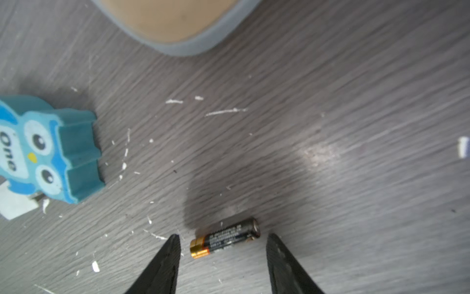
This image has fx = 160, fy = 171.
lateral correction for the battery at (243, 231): Right
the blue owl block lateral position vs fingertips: Left by 9.0 cm
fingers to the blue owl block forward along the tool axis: 1.5 cm
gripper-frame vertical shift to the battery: Up by 1.1 cm
